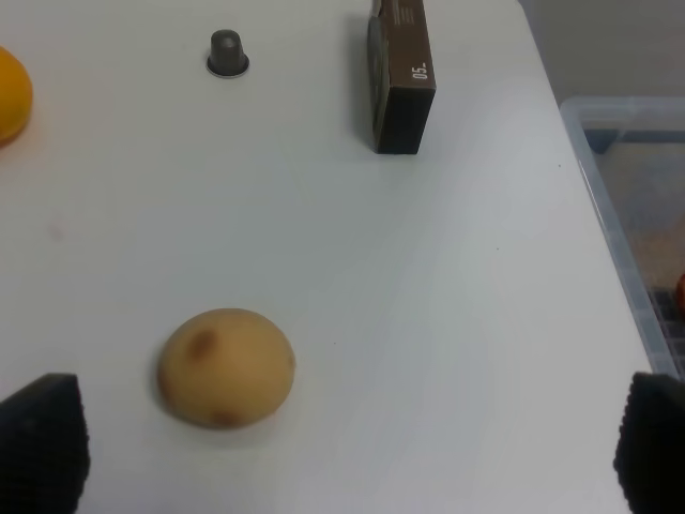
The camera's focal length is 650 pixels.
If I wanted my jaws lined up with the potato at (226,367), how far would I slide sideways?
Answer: Left 5.9 cm
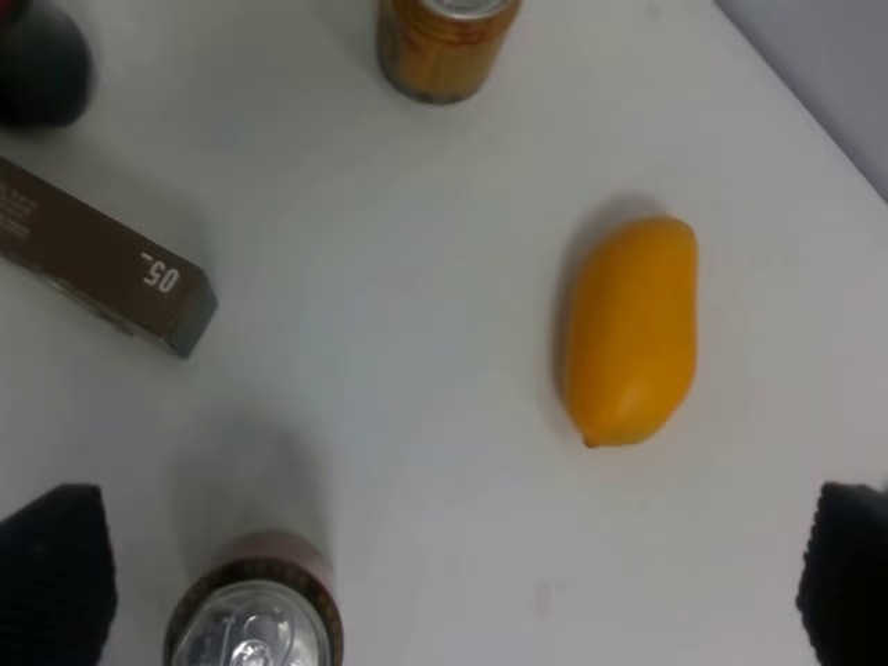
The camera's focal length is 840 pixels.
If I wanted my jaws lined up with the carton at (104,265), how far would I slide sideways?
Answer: Left 13.7 cm
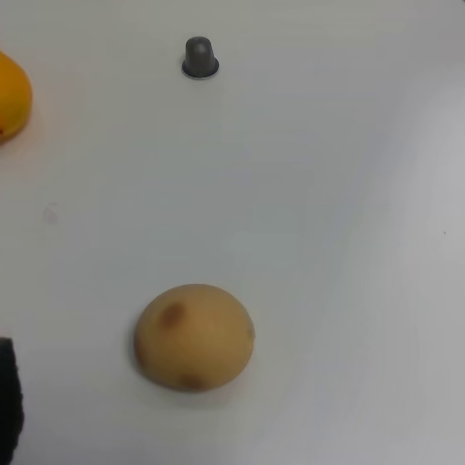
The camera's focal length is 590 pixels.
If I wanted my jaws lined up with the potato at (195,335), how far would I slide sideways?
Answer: Left 3.1 cm
